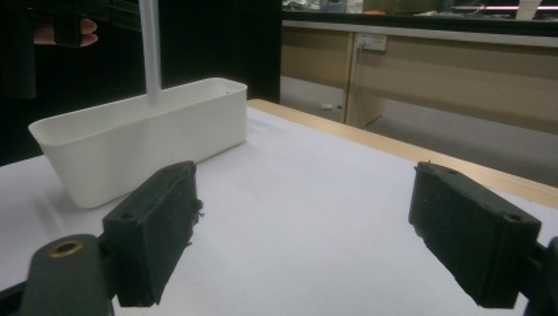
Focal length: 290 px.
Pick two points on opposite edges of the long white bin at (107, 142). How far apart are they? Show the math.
Real size ~ 25.2 cm
Edges: (53, 166), (245, 120)
Size in the image = sqrt((245 - 53)**2 + (166 - 120)**2) = 197 px
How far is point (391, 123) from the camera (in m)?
2.120
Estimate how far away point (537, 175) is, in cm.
148.3
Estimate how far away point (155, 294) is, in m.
0.069
